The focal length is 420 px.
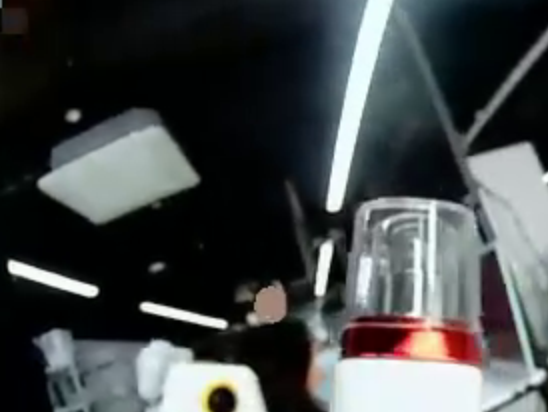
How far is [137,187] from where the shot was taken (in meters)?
3.061

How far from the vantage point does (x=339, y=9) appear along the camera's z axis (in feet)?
7.815

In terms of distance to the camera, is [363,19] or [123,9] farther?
[363,19]

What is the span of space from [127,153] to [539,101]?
398.9 centimetres

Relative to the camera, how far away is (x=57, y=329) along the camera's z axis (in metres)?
5.259

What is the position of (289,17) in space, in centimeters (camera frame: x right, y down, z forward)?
(2.2, -113.3, 238.7)

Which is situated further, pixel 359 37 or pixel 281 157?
pixel 281 157

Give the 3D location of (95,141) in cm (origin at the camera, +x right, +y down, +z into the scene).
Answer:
(-118.3, -44.4, 257.1)

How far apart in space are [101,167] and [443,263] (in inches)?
113.09

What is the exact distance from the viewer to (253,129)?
10.986 feet

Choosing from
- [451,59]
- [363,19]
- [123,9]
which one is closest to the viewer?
[123,9]

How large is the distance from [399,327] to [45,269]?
16.929 feet

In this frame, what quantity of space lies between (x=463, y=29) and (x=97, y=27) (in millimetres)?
2506

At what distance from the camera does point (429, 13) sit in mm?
2631

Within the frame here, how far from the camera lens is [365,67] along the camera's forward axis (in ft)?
8.318

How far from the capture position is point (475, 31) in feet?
9.256

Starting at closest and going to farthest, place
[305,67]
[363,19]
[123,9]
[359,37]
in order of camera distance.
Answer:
[123,9] → [363,19] → [359,37] → [305,67]

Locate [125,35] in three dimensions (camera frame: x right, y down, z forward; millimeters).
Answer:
(-913, -983, 2214)

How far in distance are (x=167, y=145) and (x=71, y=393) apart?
4127mm

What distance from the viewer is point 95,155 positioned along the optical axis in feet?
8.342

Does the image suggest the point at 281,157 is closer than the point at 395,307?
No

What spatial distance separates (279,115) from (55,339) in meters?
4.366

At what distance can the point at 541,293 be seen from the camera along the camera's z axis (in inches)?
149.87
